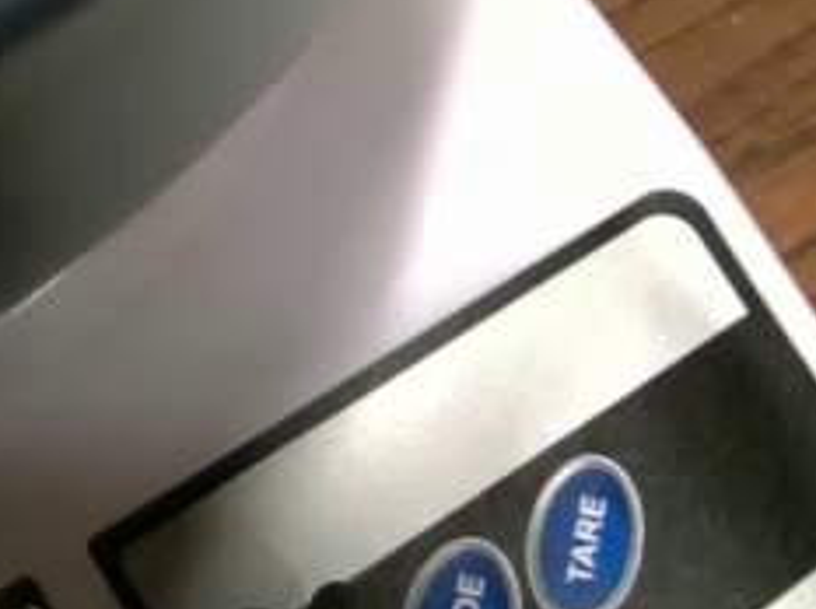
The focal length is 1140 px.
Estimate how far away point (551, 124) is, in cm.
11.7
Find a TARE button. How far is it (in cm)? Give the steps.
Location: (586, 516)
Opposite edges: (530, 542), (642, 542)
Apparent size = 642 - 530 = 112 px
Physical size ≈ 1.1 cm
Distance = focal length · physical size / apparent size = 1140 · 1.1 / 112 = 11.2 cm
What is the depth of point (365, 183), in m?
0.113
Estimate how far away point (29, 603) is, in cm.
9.9
